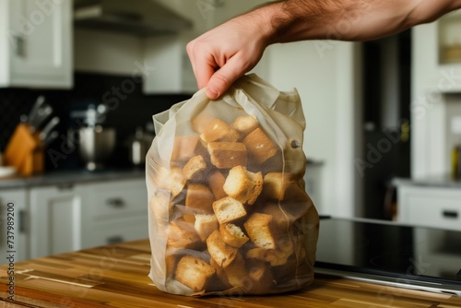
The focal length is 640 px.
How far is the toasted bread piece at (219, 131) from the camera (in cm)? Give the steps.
Endpoints: (199, 136), (237, 133)
Actual size ≈ 5.0 cm
Size in the image = √((237 - 199)² + (136 - 133)²) = 38 px
Distance = focal length · actual size / size in the image = 640 · 5.0 / 38 = 84.2 cm
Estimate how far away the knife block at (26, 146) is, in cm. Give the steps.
Endpoints: (23, 122), (23, 176)
Actual size ≈ 27.1 cm
Size in the image = 176 - 122 = 54 px
Distance = focal length · actual size / size in the image = 640 · 27.1 / 54 = 321.2 cm
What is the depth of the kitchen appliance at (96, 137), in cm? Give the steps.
Endpoints: (86, 109), (101, 166)
Actual size ≈ 33.1 cm
Size in the image = √((101 - 86)² + (166 - 109)²) = 59 px
Distance = focal length · actual size / size in the image = 640 · 33.1 / 59 = 359.1 cm
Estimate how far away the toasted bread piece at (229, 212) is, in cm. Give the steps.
Endpoints: (215, 215), (243, 204)
Actual size ≈ 3.9 cm
Size in the image = √((243 - 215)² + (215 - 204)²) = 30 px
Distance = focal length · actual size / size in the image = 640 · 3.9 / 30 = 83.2 cm
